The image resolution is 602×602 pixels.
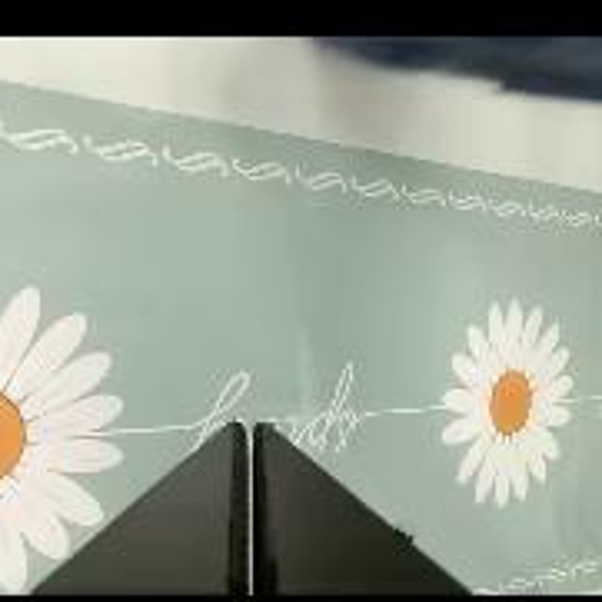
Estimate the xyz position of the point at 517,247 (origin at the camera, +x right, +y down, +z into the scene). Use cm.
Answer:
(12.7, -3.1, 47.7)

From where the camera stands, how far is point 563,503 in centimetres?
51.6

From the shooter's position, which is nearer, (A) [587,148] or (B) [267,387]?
(B) [267,387]

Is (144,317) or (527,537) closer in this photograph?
(144,317)

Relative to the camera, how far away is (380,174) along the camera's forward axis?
0.41m

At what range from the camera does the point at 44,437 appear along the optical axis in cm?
30.1

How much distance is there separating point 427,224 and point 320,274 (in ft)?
0.26

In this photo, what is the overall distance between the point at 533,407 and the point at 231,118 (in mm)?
266

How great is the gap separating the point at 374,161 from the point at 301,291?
0.08 metres

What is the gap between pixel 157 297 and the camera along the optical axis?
1.084ft

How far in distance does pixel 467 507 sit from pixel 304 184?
212 millimetres

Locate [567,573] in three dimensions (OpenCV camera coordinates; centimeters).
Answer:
(17.2, 17.7, 52.2)

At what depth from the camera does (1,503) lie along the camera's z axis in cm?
29.2

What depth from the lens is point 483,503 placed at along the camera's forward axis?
46.7 cm

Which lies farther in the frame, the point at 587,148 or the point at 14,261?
the point at 587,148

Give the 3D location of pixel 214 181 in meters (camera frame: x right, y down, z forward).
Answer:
(-0.037, -0.052, 0.346)

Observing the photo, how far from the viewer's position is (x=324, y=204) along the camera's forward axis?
38.5cm

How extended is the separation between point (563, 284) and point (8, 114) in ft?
1.15

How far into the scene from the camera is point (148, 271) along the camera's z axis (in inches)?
12.89

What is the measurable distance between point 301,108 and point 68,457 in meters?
0.19

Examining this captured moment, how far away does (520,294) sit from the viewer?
1.576ft
